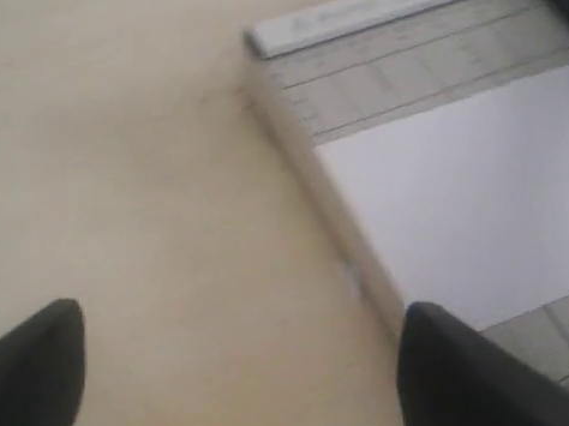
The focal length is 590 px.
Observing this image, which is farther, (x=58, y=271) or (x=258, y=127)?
(x=258, y=127)

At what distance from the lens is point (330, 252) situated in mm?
299

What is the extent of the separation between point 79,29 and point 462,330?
316 mm

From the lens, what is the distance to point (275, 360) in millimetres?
270

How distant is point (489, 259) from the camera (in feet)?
0.874

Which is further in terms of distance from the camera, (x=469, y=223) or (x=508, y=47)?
(x=508, y=47)

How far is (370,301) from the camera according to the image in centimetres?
28.8

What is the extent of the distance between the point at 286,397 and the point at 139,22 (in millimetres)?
237

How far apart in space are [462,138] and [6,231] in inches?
9.00

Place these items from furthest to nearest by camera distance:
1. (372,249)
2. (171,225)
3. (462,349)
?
(171,225) > (372,249) > (462,349)

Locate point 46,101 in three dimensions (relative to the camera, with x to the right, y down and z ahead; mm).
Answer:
(-132, -62, 323)

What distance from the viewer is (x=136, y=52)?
346 millimetres

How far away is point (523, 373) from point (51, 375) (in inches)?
3.00

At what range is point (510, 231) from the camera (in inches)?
10.82

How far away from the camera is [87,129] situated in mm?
317

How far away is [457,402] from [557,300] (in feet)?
0.601

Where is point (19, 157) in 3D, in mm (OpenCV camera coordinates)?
(-138, -29, 305)

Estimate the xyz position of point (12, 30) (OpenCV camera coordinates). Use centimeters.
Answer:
(-16.0, -10.8, 34.4)

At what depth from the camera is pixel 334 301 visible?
11.26 inches

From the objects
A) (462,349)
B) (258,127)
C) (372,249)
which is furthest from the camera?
(258,127)

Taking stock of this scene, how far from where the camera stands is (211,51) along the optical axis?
35.3 centimetres

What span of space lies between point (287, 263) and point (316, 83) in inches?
3.69

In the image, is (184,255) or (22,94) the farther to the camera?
(22,94)
